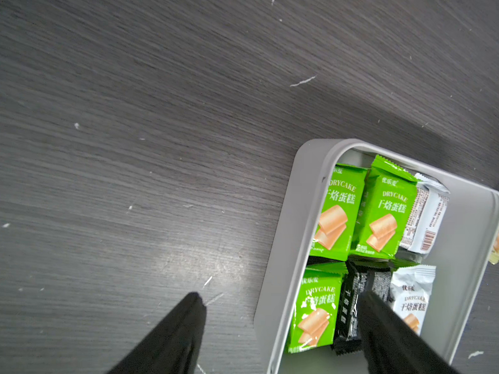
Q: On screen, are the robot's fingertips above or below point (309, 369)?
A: above
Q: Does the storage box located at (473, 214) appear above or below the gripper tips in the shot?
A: above
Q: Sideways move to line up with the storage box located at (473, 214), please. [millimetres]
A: right 194 millimetres
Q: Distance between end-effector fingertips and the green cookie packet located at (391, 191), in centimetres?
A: 13.7 centimetres
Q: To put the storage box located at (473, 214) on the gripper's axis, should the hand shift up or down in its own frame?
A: down
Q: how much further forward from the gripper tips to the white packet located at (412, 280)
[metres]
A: 0.083 metres
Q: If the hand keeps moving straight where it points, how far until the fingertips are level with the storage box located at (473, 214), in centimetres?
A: 11.1 centimetres
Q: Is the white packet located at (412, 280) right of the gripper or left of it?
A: right
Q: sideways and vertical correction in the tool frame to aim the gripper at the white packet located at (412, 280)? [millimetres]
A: right 134 millimetres, then down 82 millimetres
